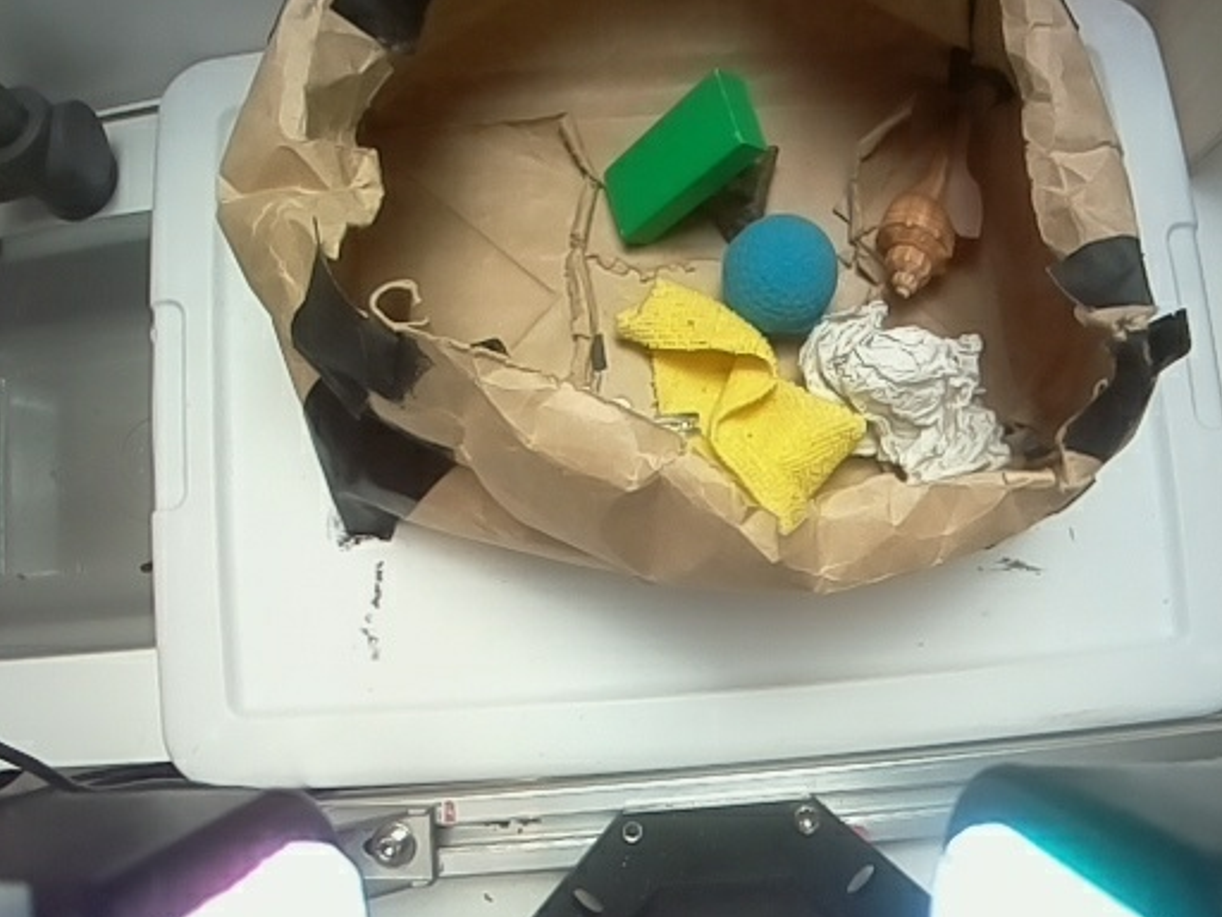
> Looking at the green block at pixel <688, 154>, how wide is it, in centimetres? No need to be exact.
Looks like 3 centimetres.
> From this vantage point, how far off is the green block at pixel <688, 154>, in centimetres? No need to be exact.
Its depth is about 27 centimetres.
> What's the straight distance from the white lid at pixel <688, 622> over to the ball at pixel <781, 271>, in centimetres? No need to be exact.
Roughly 13 centimetres.
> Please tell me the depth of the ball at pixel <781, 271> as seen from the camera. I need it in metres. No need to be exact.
Close to 0.27 metres.
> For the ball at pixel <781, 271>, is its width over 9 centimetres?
Nope
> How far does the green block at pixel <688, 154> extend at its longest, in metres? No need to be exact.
About 0.06 metres, I think.
